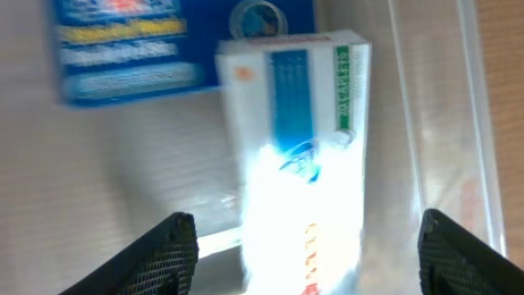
<question>Camera view: the container seen at (60, 178) left or right of the gripper?
[A] left
[B] right</question>
<answer>[A]</answer>
<question>Give the straight-line distance between the toothpaste box seen at (294, 77) and the tool tip.
[A] 5.0 cm
[B] 2.8 cm</question>
<answer>[A]</answer>
<question>How far away along the pointing direction is the container seen at (60, 178) from the gripper fingertips?
[A] 6.3 cm
[B] 3.5 cm
[C] 11.4 cm
[D] 1.9 cm</question>
<answer>[A]</answer>
